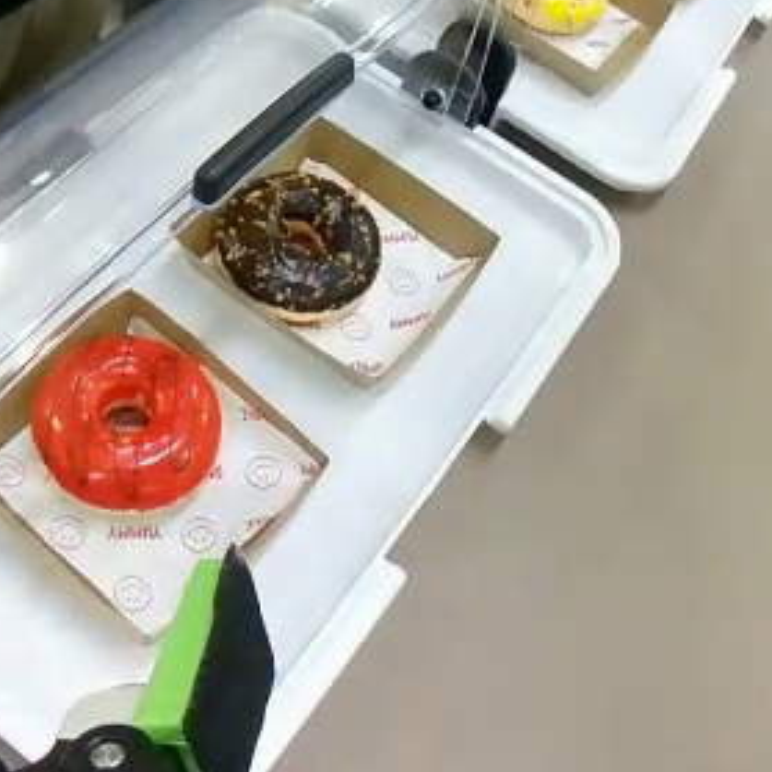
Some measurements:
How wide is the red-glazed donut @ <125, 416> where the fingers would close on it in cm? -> around 9.6 cm
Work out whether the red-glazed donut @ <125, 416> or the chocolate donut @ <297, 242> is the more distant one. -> the chocolate donut
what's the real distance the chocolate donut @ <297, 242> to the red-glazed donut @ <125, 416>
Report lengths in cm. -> around 15.4 cm
